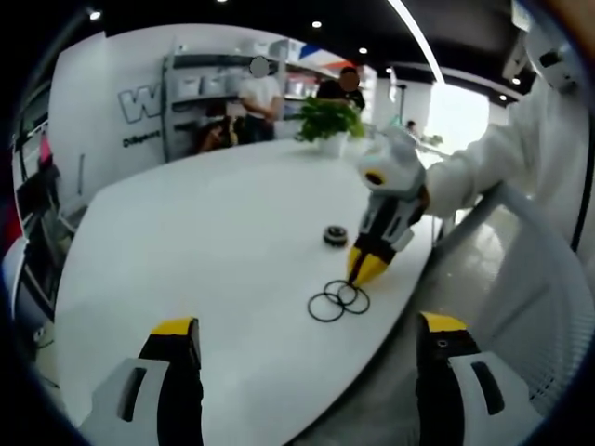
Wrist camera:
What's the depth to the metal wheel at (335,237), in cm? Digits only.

32.0

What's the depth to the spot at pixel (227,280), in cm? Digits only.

25.2

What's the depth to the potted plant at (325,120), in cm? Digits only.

80.3

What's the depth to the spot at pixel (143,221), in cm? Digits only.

36.6

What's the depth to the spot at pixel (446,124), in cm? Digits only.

332.2

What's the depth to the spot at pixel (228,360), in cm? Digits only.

15.8

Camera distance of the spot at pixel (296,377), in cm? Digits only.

15.0

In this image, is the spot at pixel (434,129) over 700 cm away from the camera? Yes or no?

no

